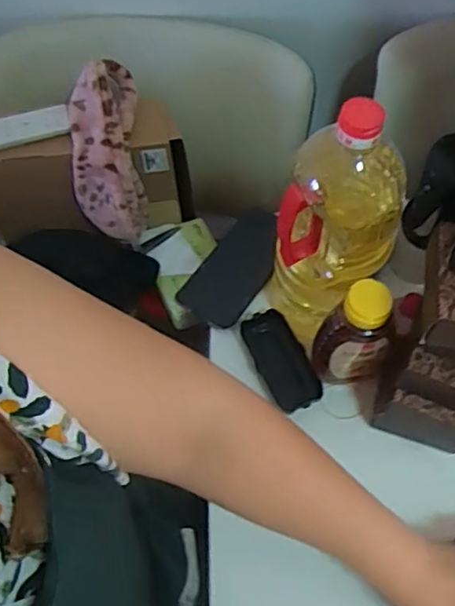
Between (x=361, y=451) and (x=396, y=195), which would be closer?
(x=396, y=195)

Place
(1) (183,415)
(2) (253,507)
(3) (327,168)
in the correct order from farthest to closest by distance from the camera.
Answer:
1. (3) (327,168)
2. (2) (253,507)
3. (1) (183,415)

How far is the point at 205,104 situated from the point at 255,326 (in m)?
0.359

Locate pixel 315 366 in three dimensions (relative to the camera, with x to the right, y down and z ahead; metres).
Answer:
(0.093, 0.067, 0.642)

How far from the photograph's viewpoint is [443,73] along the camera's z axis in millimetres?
816

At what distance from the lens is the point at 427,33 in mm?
772

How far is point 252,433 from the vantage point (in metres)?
0.415

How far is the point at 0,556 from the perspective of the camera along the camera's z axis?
0.898 feet

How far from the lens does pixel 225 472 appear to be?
41.2 cm

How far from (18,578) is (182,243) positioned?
1.909 feet

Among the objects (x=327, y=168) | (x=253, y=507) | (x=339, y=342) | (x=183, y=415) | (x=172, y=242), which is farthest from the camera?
(x=172, y=242)

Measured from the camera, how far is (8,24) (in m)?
0.803

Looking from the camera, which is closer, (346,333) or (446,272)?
(446,272)

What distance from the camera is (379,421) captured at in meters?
0.610

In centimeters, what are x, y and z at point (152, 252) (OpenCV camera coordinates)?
(-10.1, -6.9, 82.2)

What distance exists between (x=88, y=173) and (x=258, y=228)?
21.9 centimetres

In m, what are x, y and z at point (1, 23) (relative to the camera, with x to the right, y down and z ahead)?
(-0.303, -0.376, 0.801)

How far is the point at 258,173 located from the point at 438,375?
0.488 meters

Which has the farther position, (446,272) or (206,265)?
(206,265)

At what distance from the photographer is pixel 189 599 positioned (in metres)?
0.577

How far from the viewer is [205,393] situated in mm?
402

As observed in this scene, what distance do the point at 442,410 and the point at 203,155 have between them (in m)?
0.541

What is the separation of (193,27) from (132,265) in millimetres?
327
